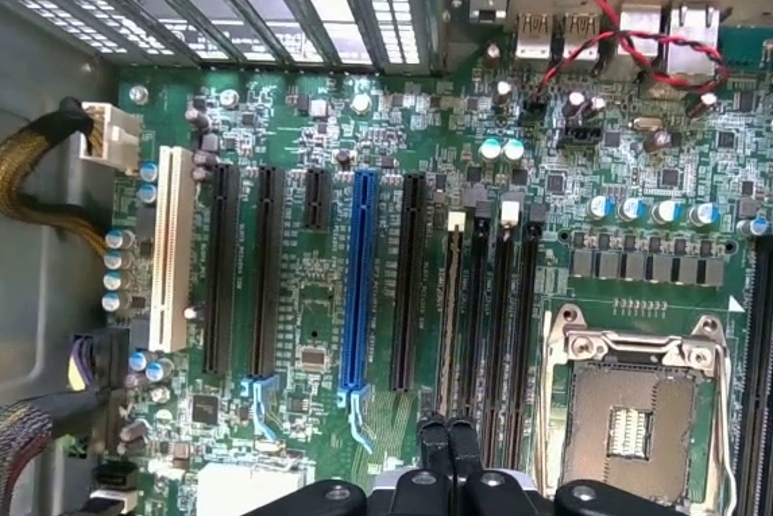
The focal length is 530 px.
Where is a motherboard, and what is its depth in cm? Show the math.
Position in the image: (348, 255)
Endpoints: (106, 308), (756, 275)
Size in the image = sqrt((756 - 106)**2 + (308 - 275)**2) = 651 px
Physical size ~ 27.3 cm
Distance from the camera = focal length * physical size / size in the image = 530 * 27.3 / 651 = 22.2 cm
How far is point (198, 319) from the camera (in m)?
0.23
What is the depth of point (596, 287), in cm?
21.8
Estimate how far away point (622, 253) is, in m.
0.22
